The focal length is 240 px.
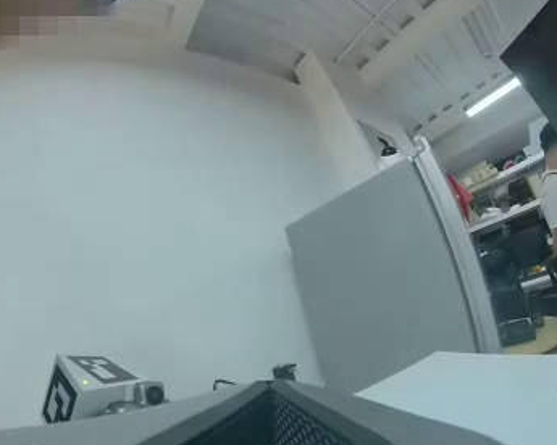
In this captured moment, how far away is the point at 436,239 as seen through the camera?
0.549 m

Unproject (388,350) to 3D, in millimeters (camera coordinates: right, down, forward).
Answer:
(318, 359, 599)

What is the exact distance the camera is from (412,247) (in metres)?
0.591

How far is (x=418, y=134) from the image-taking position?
121.39 inches

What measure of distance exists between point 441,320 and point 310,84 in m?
1.742

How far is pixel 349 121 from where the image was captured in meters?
1.446

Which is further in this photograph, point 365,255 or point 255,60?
point 255,60

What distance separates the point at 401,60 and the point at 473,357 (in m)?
2.247

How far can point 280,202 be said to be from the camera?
1.136 m

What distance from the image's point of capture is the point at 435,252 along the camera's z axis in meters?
0.548

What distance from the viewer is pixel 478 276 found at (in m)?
0.458

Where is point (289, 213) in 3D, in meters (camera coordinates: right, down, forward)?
(0.052, -0.043, 1.137)

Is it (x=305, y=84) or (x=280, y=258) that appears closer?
(x=280, y=258)

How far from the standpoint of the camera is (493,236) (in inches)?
100.20

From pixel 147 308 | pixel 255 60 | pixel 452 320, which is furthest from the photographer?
pixel 255 60

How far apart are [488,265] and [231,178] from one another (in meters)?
2.227

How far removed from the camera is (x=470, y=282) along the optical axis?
1.538 ft

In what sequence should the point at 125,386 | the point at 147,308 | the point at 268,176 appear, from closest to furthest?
the point at 125,386 < the point at 147,308 < the point at 268,176

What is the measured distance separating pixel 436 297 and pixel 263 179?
2.827 ft

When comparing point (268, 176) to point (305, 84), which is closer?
point (268, 176)

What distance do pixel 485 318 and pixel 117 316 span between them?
97.1 centimetres

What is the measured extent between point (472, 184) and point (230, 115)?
9.071 feet

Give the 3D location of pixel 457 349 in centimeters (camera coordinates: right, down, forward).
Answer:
(44.9, 29.9, 47.0)
